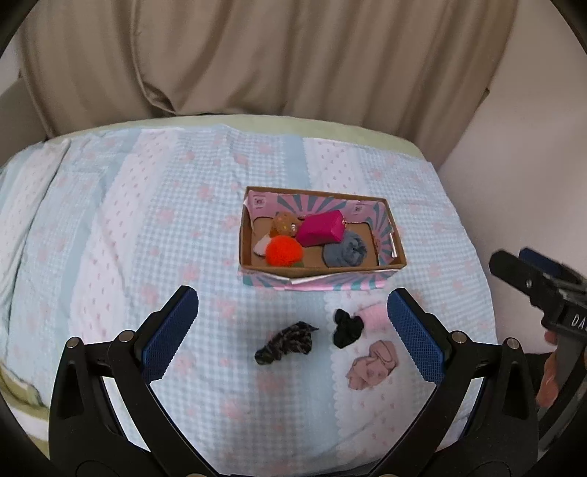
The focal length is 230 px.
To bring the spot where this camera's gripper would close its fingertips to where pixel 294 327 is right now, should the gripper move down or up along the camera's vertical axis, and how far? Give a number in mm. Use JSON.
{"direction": "down", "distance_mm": 134}

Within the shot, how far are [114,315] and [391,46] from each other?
43.06 inches

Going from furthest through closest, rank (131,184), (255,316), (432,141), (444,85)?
(432,141)
(444,85)
(131,184)
(255,316)

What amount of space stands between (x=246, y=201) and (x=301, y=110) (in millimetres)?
544

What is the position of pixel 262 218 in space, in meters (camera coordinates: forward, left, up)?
(0.478, 0.065, 0.017)

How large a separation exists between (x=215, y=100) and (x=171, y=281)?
589mm

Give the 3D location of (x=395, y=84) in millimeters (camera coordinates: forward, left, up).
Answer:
(690, -395, 549)

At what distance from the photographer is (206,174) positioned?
52.7 cm

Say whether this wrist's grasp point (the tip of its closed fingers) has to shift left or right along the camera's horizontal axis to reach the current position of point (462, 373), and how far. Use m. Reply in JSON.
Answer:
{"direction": "right", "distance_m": 0.052}

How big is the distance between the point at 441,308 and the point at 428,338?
48.9 cm

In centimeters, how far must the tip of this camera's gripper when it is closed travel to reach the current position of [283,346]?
25.6

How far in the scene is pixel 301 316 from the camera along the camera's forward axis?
38.2cm

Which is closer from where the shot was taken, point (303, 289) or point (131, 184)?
point (303, 289)

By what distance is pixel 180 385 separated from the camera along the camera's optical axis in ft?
0.895

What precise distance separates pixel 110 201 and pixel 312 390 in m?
0.604

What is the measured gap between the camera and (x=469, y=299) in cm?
44.9

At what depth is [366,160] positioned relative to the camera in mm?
644

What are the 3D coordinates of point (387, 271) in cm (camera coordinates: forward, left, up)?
(37.0, -16.4, -7.8)

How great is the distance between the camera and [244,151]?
0.595 m

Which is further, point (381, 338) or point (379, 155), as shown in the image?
point (379, 155)

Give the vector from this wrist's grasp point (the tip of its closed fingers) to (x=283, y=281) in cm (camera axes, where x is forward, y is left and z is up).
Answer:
(23.7, 1.7, -5.6)

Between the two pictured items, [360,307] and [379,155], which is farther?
[379,155]

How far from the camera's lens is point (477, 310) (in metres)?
0.434

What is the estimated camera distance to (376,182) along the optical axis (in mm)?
602

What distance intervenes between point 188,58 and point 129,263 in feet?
1.959

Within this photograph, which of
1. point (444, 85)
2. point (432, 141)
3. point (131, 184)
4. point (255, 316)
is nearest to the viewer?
point (255, 316)

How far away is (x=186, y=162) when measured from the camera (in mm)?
535
